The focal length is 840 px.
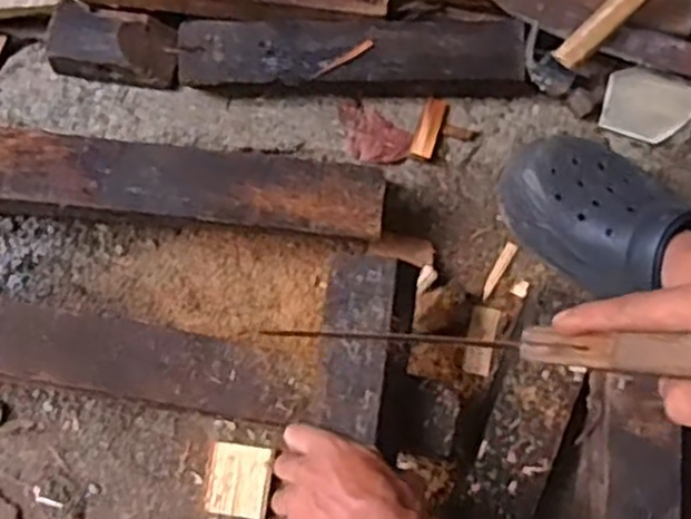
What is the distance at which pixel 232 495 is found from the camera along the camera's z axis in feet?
2.376

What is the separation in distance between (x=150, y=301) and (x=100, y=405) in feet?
0.344

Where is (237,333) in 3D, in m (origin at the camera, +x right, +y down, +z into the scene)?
(-0.097, 0.066, 0.755)

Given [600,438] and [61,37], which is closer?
[600,438]

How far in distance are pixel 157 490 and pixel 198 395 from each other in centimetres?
14.3

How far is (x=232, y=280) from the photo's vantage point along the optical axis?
762 millimetres

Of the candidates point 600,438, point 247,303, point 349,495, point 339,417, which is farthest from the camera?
point 247,303

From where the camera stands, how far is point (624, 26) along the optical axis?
767mm

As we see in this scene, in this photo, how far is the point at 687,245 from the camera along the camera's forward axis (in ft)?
2.242

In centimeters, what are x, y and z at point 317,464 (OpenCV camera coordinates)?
(-1.9, 14.0, 57.6)

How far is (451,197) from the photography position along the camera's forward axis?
0.791m

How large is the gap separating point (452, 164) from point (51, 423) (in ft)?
1.442

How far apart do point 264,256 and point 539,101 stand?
0.295 metres

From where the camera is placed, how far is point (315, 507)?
0.563 meters

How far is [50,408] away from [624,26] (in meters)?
0.624

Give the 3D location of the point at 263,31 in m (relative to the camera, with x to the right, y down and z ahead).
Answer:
(-0.075, -0.207, 0.766)

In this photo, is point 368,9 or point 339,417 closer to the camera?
point 339,417

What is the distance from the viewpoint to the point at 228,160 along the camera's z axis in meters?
0.689

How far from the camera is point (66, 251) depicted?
793mm

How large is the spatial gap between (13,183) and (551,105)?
0.484 m

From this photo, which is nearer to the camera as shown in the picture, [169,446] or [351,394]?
[351,394]

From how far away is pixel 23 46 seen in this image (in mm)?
826

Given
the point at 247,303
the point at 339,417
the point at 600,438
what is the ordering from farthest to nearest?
the point at 247,303, the point at 600,438, the point at 339,417
